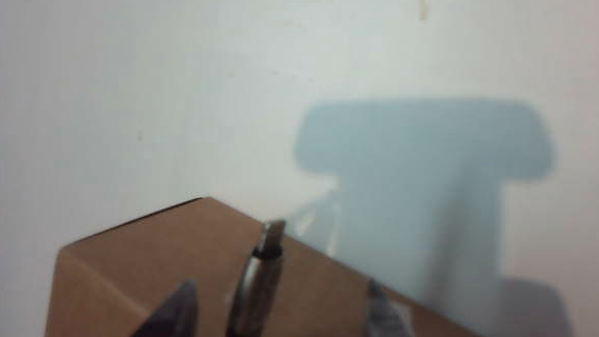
Give me the side offset to the box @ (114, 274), measured from the fingertips. Tell me briefly. Best guess: 5.0 centimeters to the left.
If the hand keeps moving straight where it points, how far until the fingertips are level with the box? Tell me briefly. Approx. 2.8 centimeters.
